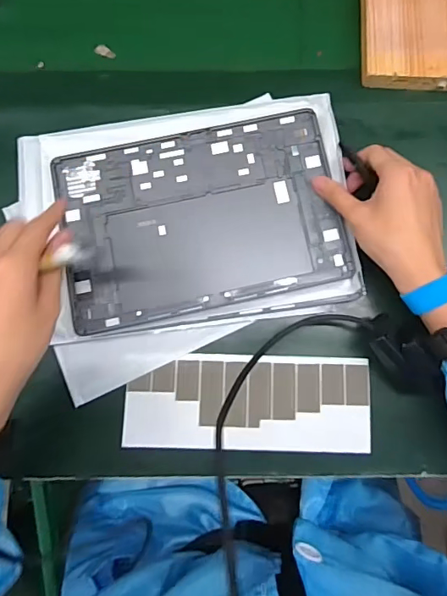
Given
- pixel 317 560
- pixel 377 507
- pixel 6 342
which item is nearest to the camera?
pixel 6 342

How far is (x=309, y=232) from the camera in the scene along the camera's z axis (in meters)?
0.43

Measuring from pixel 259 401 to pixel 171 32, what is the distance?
1.296 ft

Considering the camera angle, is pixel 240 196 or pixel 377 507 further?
pixel 377 507

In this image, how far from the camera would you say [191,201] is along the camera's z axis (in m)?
0.44

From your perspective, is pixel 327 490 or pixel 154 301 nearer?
pixel 154 301

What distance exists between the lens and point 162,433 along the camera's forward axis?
0.45 meters

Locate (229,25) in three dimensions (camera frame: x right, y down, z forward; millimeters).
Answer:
(6, -299, 482)

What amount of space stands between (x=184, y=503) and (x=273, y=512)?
3.93 inches

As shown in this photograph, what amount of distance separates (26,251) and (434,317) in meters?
0.31

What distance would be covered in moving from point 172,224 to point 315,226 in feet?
0.44

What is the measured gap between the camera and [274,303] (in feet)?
1.42

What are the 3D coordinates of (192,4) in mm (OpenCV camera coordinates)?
(-36, -329, 492)

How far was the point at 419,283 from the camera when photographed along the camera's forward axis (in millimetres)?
368

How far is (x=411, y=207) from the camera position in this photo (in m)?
0.37

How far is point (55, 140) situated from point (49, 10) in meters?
0.17

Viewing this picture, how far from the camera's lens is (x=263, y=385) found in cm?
44.5

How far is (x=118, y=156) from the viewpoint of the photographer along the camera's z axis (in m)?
0.44

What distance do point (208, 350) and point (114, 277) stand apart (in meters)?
0.11

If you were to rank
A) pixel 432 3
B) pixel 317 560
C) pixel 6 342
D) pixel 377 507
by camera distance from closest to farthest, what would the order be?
1. pixel 6 342
2. pixel 317 560
3. pixel 432 3
4. pixel 377 507

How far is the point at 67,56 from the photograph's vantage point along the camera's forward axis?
48.3cm

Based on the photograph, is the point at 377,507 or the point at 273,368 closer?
the point at 273,368

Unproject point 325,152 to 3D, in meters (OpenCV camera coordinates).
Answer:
(0.097, -0.138, 0.430)
